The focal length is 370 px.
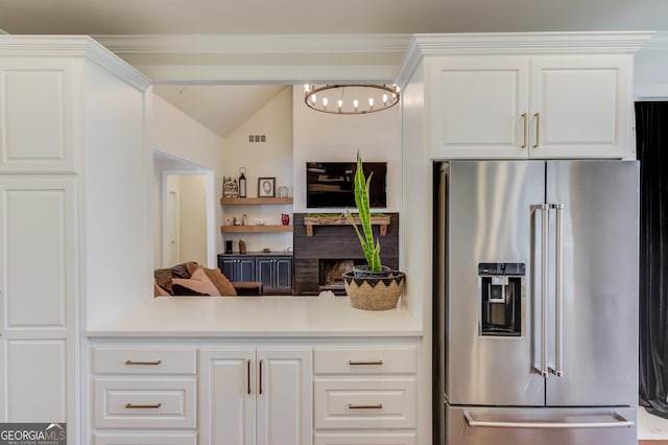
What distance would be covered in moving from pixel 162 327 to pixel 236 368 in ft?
1.36

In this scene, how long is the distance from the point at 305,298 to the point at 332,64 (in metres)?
1.54

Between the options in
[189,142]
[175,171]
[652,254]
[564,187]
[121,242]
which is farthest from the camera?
[175,171]

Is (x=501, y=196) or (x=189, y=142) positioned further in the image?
(x=189, y=142)

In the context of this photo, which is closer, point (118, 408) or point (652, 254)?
point (118, 408)

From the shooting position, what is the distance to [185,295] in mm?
3316

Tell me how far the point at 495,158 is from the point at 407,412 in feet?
4.22

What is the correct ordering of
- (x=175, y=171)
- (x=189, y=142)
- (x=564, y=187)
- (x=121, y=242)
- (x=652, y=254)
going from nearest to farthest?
(x=564, y=187)
(x=121, y=242)
(x=652, y=254)
(x=189, y=142)
(x=175, y=171)

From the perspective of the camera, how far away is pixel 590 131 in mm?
1739

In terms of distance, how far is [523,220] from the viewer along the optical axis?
5.35ft

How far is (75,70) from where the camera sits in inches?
67.6

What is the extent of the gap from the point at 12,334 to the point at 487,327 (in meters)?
2.21

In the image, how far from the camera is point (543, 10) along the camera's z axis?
6.62 feet

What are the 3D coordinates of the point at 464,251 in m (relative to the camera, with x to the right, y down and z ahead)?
(0.59, 0.13, 1.65)

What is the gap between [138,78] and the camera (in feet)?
7.17

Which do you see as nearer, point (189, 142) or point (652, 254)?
point (652, 254)

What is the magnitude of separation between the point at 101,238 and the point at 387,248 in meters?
4.59

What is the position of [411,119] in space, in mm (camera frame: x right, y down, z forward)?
(432, -571, 2035)

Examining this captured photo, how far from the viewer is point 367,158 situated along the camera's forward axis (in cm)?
604

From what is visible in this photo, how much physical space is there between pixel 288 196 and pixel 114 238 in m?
4.86

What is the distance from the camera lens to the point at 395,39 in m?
2.24

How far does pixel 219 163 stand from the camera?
6.69 m

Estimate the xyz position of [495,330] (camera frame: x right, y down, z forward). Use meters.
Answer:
(0.73, 0.49, 1.66)
